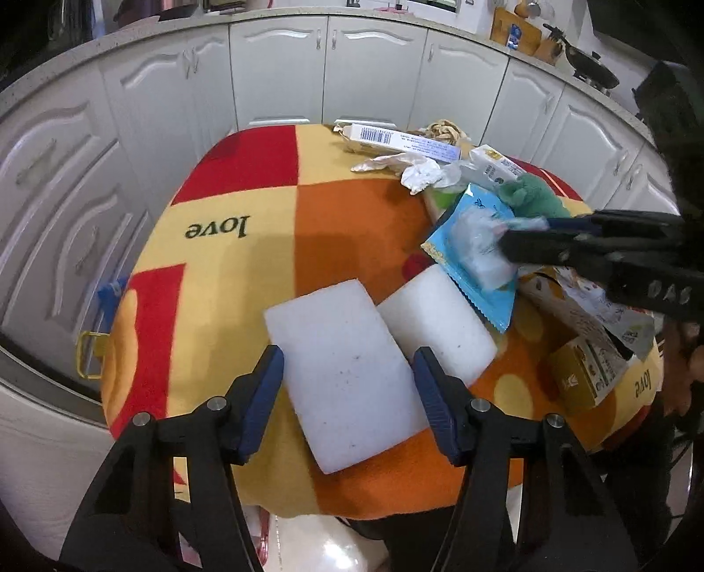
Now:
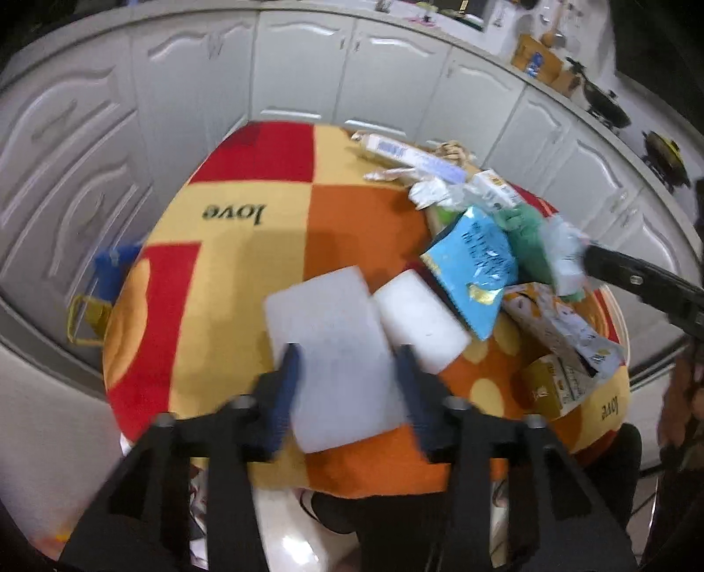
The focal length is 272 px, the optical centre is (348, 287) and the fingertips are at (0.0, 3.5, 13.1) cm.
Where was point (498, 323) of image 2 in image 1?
[517, 309]
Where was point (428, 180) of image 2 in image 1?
[420, 162]
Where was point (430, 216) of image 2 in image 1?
[427, 201]
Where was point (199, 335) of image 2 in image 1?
[193, 358]
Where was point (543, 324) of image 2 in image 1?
[566, 304]
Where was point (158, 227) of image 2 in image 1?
[143, 253]
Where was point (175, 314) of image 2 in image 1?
[166, 340]
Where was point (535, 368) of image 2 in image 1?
[562, 355]
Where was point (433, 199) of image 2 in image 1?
[427, 181]
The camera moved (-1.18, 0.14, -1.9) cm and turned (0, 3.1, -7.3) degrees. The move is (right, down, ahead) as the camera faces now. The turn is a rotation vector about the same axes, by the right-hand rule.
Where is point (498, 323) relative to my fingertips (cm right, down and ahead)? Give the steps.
Match in image 1: (517, 309)
Lens distortion: too large to triangulate
Depth by eye ≈ 20.1 cm
Right of the camera ≈ 12.6 cm
Down from the camera ≈ 3.0 cm
From the fingertips = (right, down, depth) − fingertips = (12.6, 3.0, 20.1) − (0.0, 3.5, 13.1) = (12.6, -0.5, 7.0) cm
If I closed now, would that point be between the fingertips? no
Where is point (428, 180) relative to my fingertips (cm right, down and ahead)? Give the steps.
Match in image 1: (420, 162)
Lens distortion: too large to triangulate
Depth by eye ≈ 23.0 cm
Right of the camera ≈ 7.4 cm
Down from the camera ≈ -10.0 cm
From the fingertips = (right, down, depth) − fingertips = (7.4, -10.0, 23.0) − (0.0, 3.5, 13.1) = (7.4, -13.5, 9.9) cm
If I closed now, would that point be between the fingertips? no
